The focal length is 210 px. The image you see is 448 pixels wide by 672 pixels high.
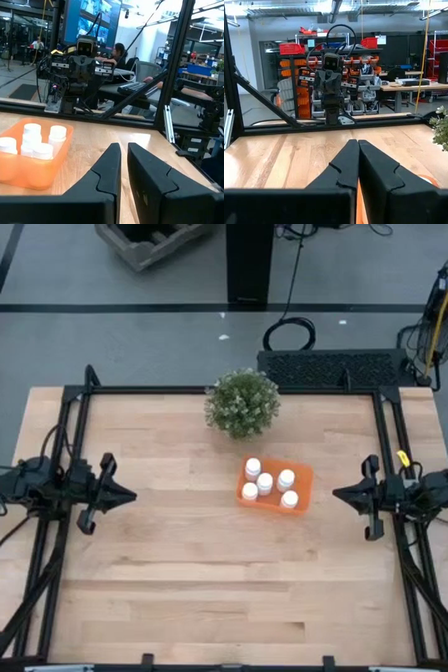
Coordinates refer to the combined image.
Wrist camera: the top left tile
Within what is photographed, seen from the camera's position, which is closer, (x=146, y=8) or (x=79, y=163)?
(x=79, y=163)

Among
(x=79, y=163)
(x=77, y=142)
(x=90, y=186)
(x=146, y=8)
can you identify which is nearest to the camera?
(x=90, y=186)

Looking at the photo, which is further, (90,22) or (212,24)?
(212,24)

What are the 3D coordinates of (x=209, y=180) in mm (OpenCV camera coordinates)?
(246, 173, 526)

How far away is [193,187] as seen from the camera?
61 mm

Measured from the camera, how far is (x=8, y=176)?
0.36 m

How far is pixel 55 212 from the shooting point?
3.5 centimetres

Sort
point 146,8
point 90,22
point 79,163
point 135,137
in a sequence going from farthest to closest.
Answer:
point 146,8
point 90,22
point 135,137
point 79,163

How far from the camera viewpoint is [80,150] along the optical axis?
543mm

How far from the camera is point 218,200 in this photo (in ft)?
0.12

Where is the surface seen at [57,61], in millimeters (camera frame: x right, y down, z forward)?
(-157, -144, 580)

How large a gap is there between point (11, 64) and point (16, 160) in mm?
5530

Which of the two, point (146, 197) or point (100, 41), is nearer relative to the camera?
point (146, 197)

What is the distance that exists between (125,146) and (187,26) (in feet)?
1.56

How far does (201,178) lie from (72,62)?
453 mm

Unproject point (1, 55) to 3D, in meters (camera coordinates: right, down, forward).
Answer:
(-2.809, -1.423, 5.064)

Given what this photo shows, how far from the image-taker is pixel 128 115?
0.89 metres

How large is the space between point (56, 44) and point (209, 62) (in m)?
4.53

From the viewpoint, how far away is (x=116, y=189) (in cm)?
6.2

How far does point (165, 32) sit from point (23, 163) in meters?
4.63

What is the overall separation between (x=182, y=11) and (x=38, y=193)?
71.9cm

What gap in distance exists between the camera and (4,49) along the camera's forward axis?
501.5 cm

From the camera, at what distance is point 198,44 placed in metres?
4.92
